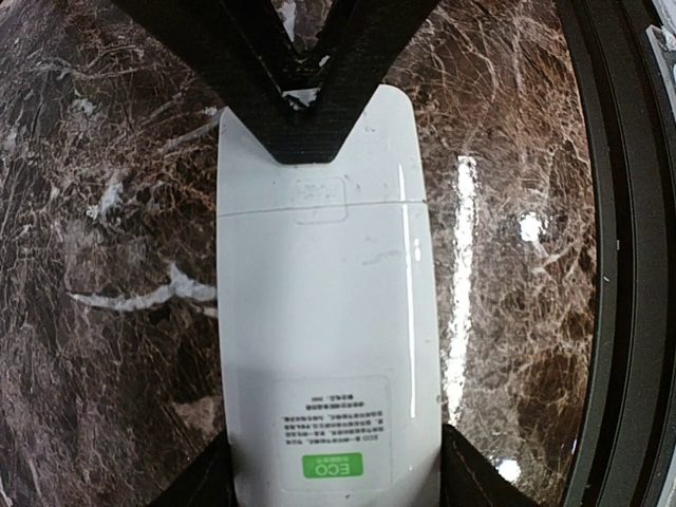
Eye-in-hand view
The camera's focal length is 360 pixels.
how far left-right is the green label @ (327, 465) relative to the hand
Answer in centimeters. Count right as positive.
-0.3
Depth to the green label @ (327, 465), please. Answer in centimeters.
7.9
